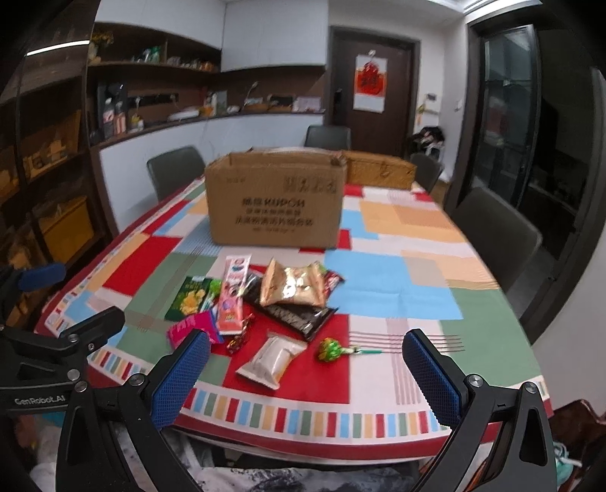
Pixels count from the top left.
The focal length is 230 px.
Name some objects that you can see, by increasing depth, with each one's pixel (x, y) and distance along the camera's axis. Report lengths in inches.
- white snack packet: [267, 368], 8.3 in
- green lollipop: [330, 349], 9.2 in
- pink snack packet: [204, 321], 9.8 in
- pink snack packet: [230, 315], 10.3 in
- black snack packet: [306, 320], 10.8 in
- brown wrapped candy: [280, 284], 11.0 in
- green lollipop: [215, 285], 12.1 in
- cardboard box: [293, 198], 14.3 in
- brown wicker box: [364, 168], 28.1 in
- dark gray chair: [428, 170], 33.8 in
- dark gray chair: [170, 172], 35.9 in
- dark gray chair: [331, 137], 69.1 in
- red wall calendar: [370, 81], 76.0 in

